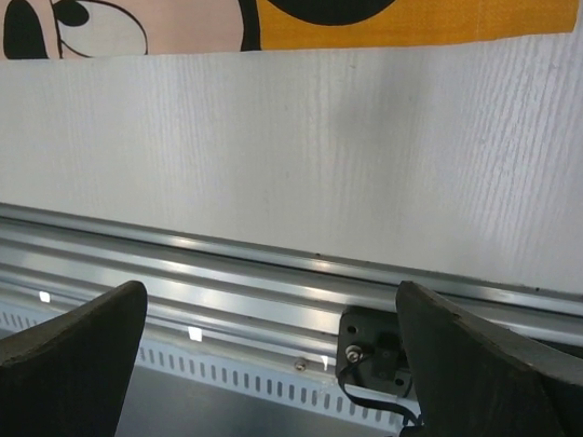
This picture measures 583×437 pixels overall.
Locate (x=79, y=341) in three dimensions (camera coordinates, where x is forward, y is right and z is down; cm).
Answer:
(10.0, -5.2, 3.0)

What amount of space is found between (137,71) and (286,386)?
0.281m

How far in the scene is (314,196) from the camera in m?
0.296

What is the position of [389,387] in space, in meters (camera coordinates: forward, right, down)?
(0.329, 0.076, 0.133)

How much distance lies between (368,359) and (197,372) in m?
0.168

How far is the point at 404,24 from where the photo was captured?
0.238 m

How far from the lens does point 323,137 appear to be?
0.278m

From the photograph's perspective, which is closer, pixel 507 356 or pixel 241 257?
pixel 507 356

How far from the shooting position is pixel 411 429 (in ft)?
0.711

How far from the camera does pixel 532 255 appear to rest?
0.269 meters

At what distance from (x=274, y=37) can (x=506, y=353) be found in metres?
0.232

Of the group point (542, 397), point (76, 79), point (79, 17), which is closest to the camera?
point (542, 397)

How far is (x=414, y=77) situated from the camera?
0.817ft

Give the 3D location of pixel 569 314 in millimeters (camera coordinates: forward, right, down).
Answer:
(283, 186, 64)

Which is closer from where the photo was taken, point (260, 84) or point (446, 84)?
point (446, 84)

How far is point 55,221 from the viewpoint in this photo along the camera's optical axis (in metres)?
0.381

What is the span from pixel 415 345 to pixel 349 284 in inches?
7.49

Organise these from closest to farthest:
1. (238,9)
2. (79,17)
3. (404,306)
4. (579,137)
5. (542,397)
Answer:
(542,397) → (404,306) → (579,137) → (238,9) → (79,17)

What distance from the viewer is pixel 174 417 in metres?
0.433

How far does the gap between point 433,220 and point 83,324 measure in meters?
0.229

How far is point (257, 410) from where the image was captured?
39.1 centimetres

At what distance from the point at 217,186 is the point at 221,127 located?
4.4cm
